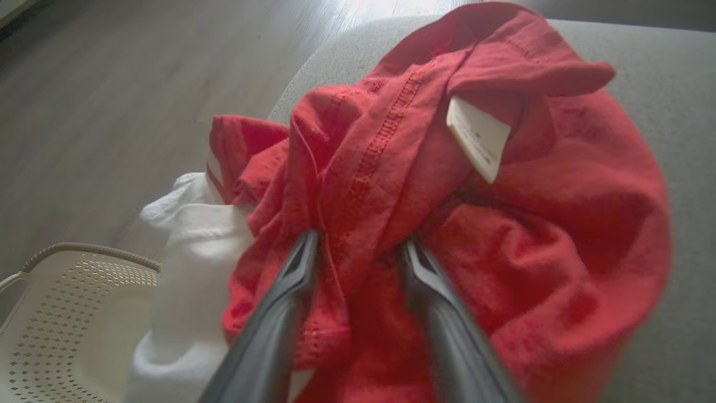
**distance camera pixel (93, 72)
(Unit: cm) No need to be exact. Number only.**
101

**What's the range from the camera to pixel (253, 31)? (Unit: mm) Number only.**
969

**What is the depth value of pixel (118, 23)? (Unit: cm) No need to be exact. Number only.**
120

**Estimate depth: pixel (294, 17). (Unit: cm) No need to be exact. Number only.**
98

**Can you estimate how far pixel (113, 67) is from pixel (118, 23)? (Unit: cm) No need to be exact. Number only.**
40

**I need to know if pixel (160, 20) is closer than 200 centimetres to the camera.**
yep

